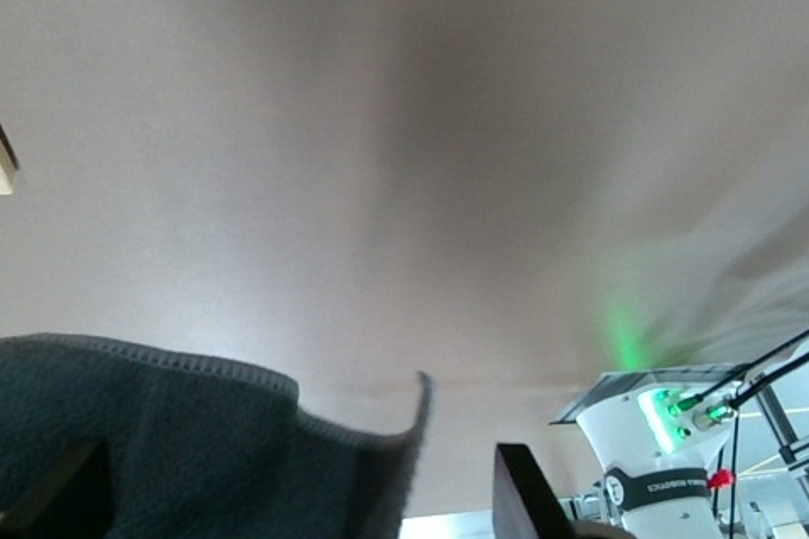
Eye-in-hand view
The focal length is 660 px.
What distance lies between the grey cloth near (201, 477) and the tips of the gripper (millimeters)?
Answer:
My estimate: 26mm.
